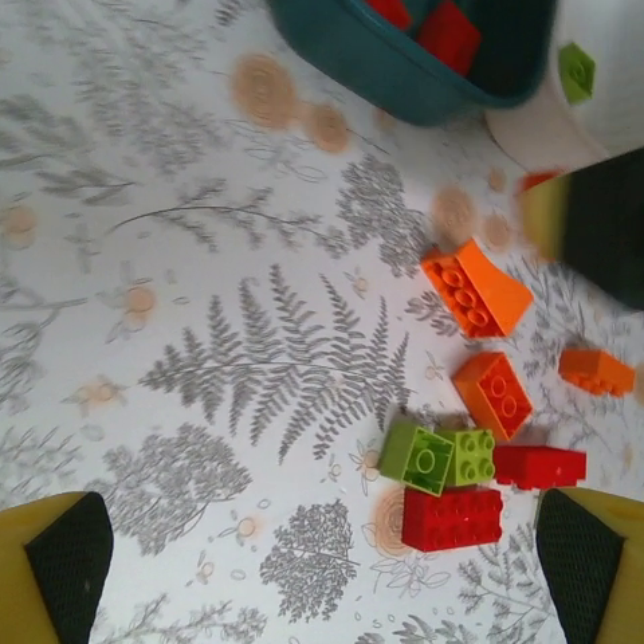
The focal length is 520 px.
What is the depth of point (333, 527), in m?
0.283
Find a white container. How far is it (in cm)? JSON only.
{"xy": [640, 40], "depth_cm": 43.8}
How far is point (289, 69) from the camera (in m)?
0.284
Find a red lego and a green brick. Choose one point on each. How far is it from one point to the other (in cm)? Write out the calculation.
Red lego: at (462, 517), depth ≈ 30.5 cm
Green brick: at (417, 455), depth ≈ 28.8 cm
Offset across the image ≈ 5.1 cm
Depth offset = 30.5 - 28.8 = 1.7 cm
Distance = sqrt(offset across the image^2 + depth offset^2) = sqrt(5.1^2 + 1.7^2) = 5.4 cm
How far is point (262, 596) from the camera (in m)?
0.259
